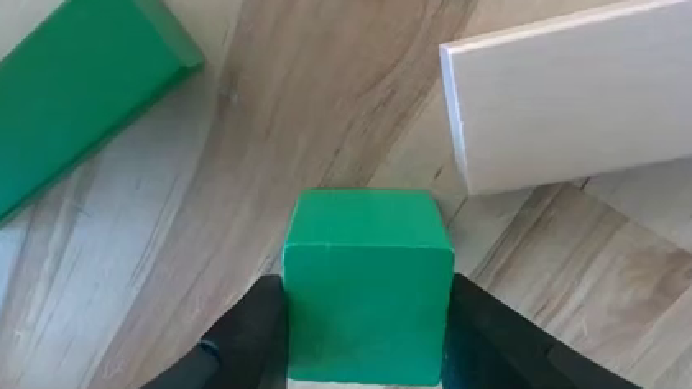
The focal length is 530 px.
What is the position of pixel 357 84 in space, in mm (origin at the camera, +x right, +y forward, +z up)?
(2, 114, 23)

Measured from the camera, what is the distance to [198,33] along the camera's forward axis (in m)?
0.112

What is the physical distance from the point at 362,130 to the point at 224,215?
1.51 inches

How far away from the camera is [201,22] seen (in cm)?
11.1

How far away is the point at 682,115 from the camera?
0.107m

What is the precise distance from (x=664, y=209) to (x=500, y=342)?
67mm

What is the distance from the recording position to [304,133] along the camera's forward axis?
0.118 meters

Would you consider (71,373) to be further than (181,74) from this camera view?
Yes

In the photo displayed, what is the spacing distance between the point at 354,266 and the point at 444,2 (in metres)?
0.056

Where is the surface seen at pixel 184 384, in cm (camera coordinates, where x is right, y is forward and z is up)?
(-1.9, 6.1, -2.3)

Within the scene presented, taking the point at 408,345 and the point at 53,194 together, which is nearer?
the point at 408,345

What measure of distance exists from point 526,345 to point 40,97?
100 millimetres

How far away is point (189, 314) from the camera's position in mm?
134

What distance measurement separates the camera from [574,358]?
7.3cm

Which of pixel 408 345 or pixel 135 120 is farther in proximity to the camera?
pixel 135 120

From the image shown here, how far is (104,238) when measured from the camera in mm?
129

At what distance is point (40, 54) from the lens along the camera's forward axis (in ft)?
0.332

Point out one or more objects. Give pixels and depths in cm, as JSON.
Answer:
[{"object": "green cube", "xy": [369, 288], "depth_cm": 9.4}, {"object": "green bar", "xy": [33, 109], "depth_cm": 10.4}]
